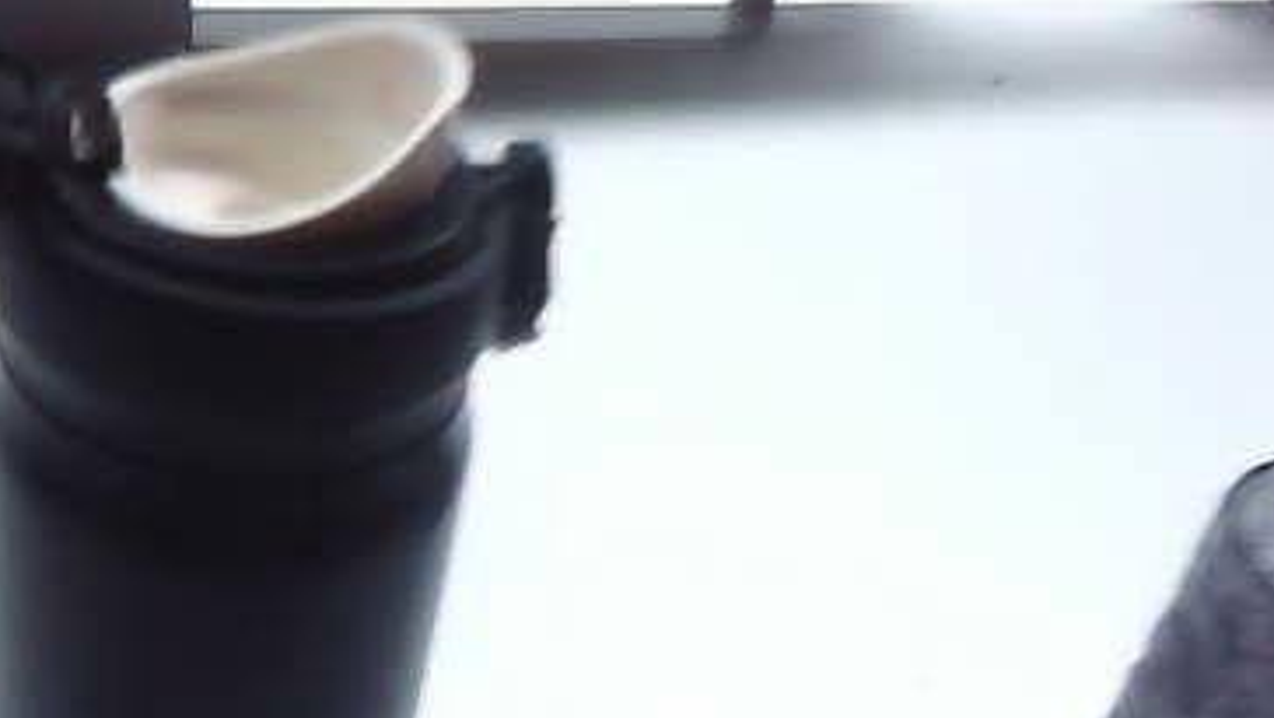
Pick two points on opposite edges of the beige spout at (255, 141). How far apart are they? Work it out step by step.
Real span ≈ 4.1 cm
Edges: (117, 172), (466, 96)
Span in pixels = √((466 - 117)² + (172 - 96)²) = 357 px
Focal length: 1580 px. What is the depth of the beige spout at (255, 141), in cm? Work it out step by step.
Depth = focal length × real span / span in pixels = 1580 × 4.1 / 357 = 18.1 cm
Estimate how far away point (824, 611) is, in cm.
44.5
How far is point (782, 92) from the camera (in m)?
0.742
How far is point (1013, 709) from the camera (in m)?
0.426
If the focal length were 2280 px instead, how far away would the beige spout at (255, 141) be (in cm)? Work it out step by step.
Depth = focal length × real span / span in pixels = 2280 × 4.1 / 357 = 26.2 cm
